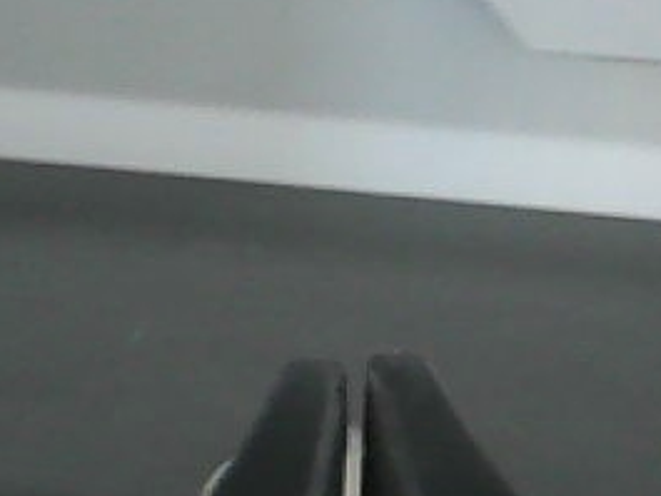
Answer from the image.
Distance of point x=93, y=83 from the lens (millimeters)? It's roughly 970 millimeters from the lens.
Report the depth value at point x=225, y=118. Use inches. About 38.0 inches from the camera.
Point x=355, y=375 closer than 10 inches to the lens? No.
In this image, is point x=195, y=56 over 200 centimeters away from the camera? No.
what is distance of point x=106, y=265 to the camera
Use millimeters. Looks like 798 millimeters.
